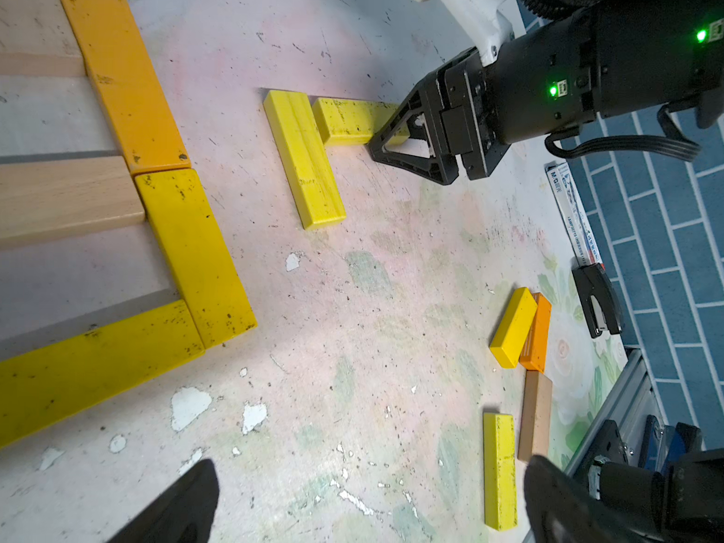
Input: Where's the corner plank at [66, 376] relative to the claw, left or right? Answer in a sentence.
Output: Pretty sure it's left.
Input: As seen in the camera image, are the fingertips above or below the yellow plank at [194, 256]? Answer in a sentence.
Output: The fingertips appear below the yellow plank at [194, 256] in the camera image.
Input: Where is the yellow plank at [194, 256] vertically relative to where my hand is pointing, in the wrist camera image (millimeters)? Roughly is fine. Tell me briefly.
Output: About 25 mm up.
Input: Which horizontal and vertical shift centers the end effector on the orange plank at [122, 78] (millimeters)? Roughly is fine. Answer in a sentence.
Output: Adjust 129 mm to the left and 104 mm up.
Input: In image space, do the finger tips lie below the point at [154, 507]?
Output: No.
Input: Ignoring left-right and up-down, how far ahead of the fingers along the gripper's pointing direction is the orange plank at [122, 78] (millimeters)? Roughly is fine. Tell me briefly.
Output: The orange plank at [122, 78]: 128 mm.
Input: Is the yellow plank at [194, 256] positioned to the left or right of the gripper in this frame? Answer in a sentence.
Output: Pretty sure it's left.
